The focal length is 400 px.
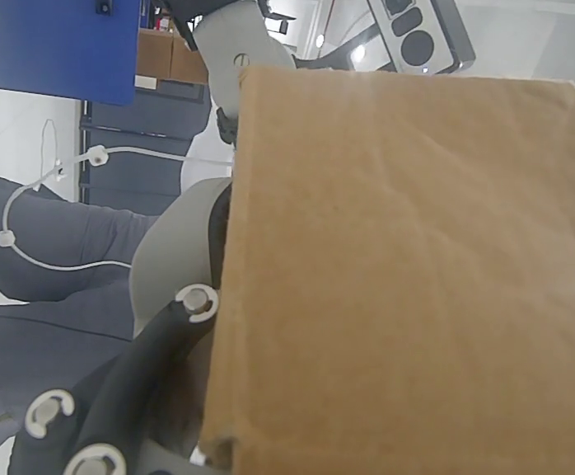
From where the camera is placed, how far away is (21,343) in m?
0.576

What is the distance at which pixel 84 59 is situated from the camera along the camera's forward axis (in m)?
0.554

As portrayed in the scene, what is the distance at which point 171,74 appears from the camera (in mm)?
751

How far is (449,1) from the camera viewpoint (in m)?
0.206

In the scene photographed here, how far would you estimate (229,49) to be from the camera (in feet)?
0.661

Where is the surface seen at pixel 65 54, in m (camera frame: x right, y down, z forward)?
(-0.328, -0.271, 0.537)

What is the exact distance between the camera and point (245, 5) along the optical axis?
0.194 m

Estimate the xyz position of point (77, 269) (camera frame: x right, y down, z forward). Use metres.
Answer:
(-0.378, 0.058, 0.678)

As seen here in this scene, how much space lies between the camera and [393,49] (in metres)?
0.221

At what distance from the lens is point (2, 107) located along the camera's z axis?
2.184 meters

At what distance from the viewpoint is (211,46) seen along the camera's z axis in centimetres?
20.0
